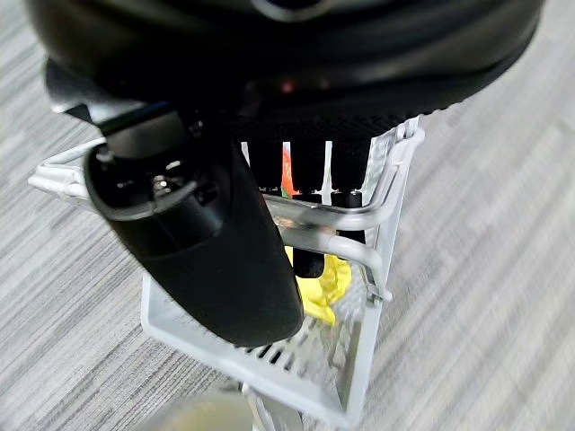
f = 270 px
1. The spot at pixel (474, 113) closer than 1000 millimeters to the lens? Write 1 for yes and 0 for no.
1
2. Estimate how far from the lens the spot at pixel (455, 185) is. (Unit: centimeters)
about 66.0 centimeters
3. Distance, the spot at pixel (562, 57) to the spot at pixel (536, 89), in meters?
about 0.164 meters
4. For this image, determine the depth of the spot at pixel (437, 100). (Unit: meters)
about 0.054 meters
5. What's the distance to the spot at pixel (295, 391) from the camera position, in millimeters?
about 293 millimeters
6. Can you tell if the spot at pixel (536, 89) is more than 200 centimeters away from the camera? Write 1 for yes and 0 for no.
0
